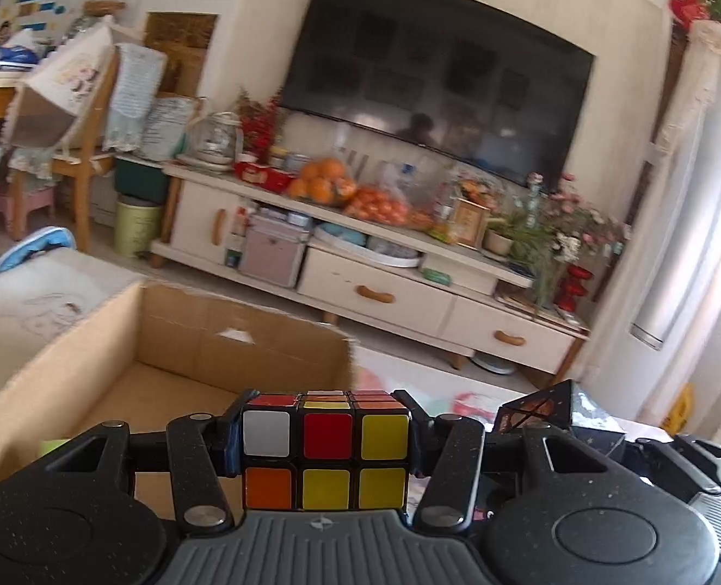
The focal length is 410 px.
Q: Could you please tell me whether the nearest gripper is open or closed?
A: Closed around an object.
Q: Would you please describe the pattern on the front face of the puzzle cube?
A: It has white, red, yellow and orange squares separated by black borders.
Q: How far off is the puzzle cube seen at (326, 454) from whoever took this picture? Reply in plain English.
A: Roughly 0.10 m from the viewpoint.
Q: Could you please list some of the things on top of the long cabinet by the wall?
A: There are bags of orange fruit, a small framed picture, plants and red decorations.
